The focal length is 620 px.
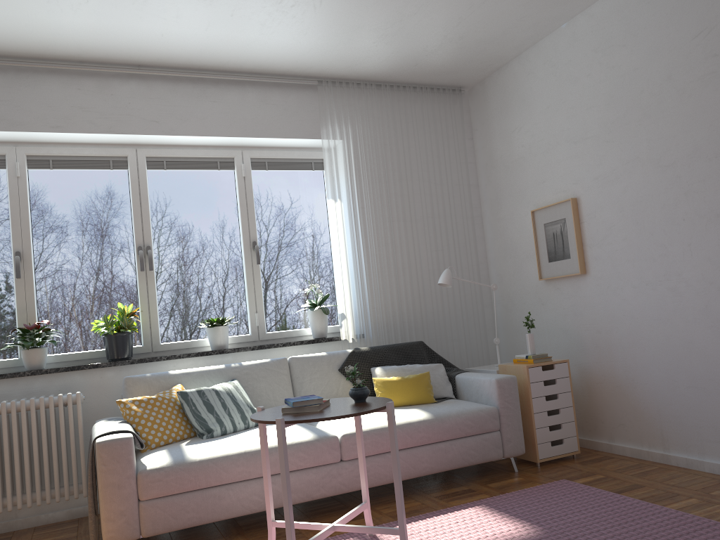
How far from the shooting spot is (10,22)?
11.6 ft

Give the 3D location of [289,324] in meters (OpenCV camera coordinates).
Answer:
(-0.54, 0.34, 4.79)

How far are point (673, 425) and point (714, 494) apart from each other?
631mm

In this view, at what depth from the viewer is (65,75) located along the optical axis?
13.4ft

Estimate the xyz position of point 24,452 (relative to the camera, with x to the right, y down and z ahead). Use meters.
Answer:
(-1.94, 0.99, 3.60)

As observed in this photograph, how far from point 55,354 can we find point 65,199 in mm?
1055

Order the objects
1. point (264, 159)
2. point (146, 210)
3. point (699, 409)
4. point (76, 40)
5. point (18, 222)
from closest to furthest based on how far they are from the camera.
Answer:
1. point (699, 409)
2. point (76, 40)
3. point (18, 222)
4. point (146, 210)
5. point (264, 159)

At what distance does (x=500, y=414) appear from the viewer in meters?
3.83

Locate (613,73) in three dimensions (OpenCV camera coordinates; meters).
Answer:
(1.59, -1.30, 3.90)

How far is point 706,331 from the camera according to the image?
3437 millimetres

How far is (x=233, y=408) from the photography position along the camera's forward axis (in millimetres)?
3654

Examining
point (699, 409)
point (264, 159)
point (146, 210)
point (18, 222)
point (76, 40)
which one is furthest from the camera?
point (264, 159)

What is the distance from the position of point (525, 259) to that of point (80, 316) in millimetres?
3249

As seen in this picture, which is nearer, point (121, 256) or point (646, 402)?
point (646, 402)

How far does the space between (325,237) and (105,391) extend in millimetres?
1979

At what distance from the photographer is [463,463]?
12.1ft

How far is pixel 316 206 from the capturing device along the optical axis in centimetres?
498

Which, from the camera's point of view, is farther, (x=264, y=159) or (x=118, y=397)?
(x=264, y=159)

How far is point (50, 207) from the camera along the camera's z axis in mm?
4218

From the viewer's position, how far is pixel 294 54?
431 cm

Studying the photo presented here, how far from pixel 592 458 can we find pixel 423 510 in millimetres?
1381

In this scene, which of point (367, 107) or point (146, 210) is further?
point (367, 107)

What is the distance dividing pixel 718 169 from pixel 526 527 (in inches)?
83.1
